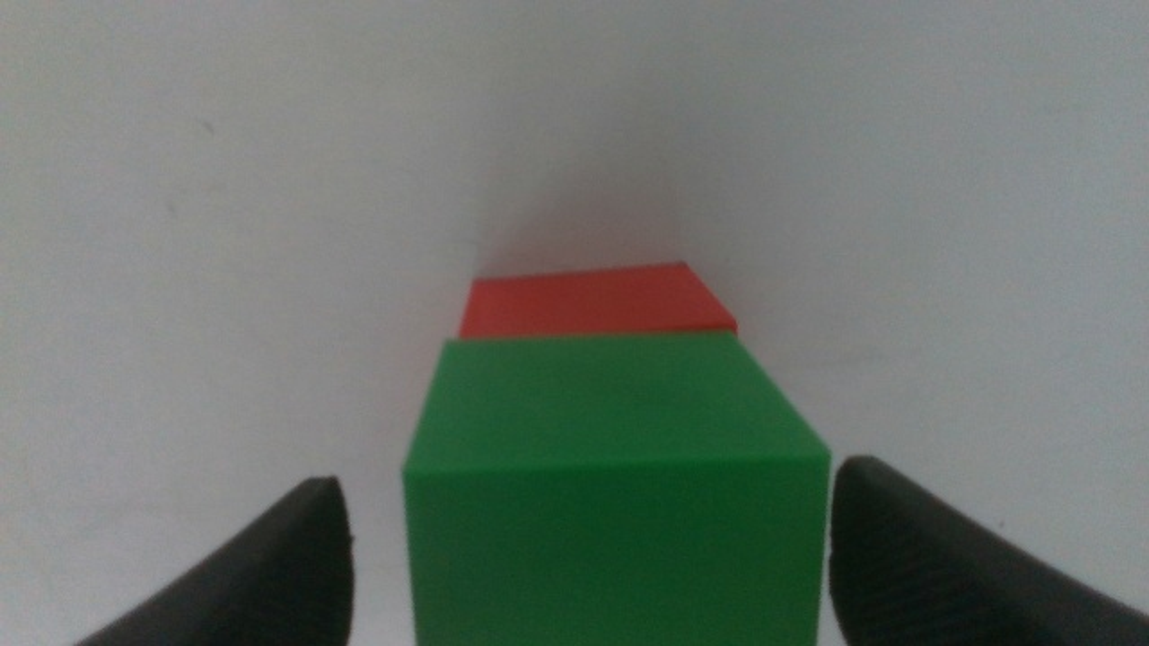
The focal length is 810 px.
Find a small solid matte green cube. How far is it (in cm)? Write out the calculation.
Position in the image: (616, 472)
Endpoints: (404, 488), (826, 488)
Size in pixels = 826 − 404 = 422 px
True size ≈ 5.9 cm
Depth = focal length × true size / size in pixels = 810 × 5.9 / 422 = 11.3 cm
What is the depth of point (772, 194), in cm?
17.9
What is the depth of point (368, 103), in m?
0.17
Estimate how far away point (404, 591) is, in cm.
20.2
